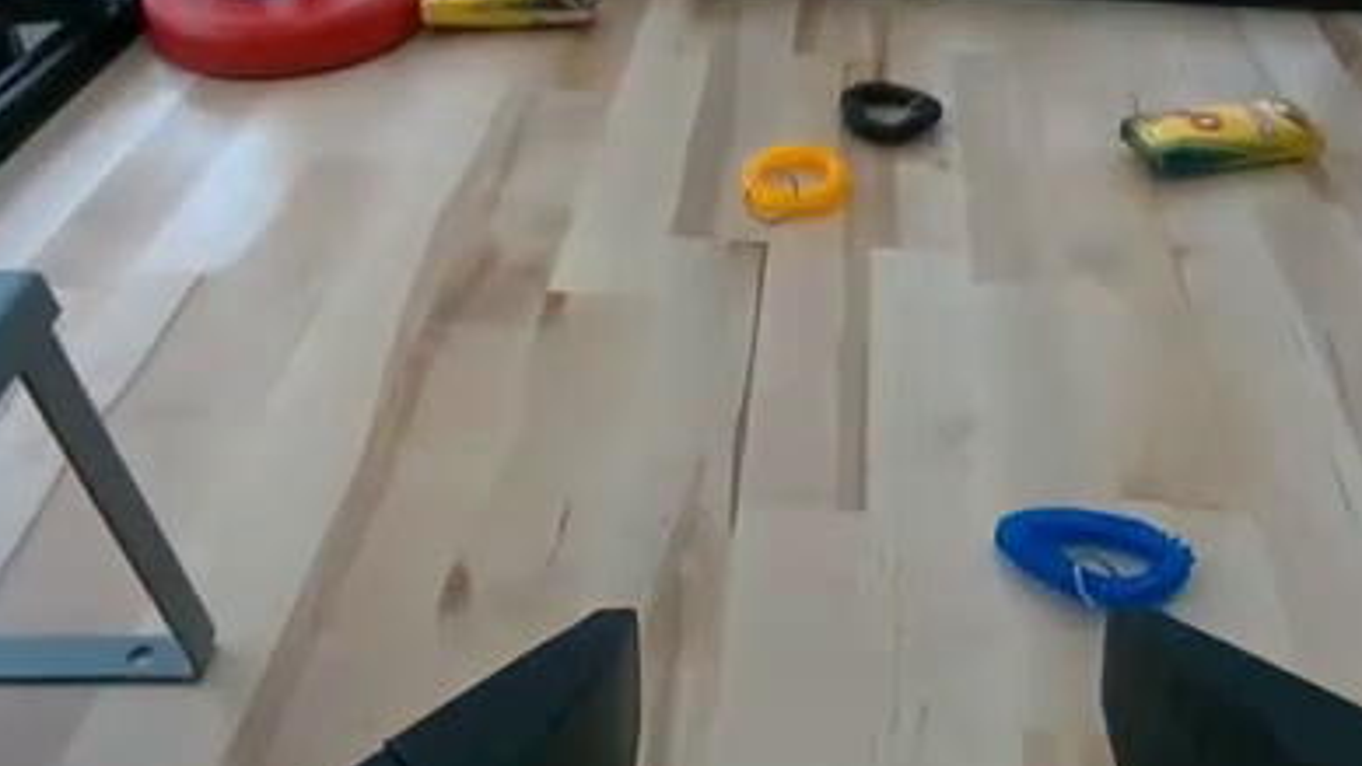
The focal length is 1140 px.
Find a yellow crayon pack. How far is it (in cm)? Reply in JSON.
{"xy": [1216, 138], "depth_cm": 52.9}
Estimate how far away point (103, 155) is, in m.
0.53
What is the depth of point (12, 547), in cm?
35.6
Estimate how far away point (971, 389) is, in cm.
42.4
